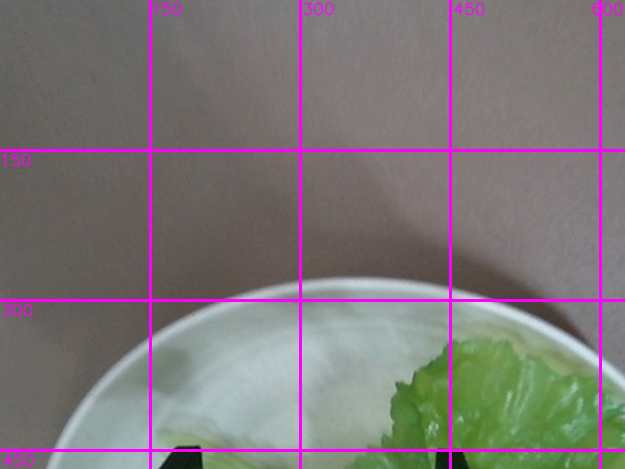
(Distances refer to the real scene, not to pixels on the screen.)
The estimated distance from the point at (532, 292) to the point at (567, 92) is 62 millimetres.
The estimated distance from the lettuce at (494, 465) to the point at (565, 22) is 133 millimetres.
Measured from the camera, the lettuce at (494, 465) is 162 millimetres away.
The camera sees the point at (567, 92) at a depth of 168 millimetres.
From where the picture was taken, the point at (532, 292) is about 178 millimetres away.
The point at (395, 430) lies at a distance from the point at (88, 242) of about 122 millimetres.
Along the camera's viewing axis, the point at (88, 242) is 200 millimetres out.
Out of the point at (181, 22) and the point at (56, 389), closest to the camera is the point at (181, 22).
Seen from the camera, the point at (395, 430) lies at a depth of 168 millimetres.
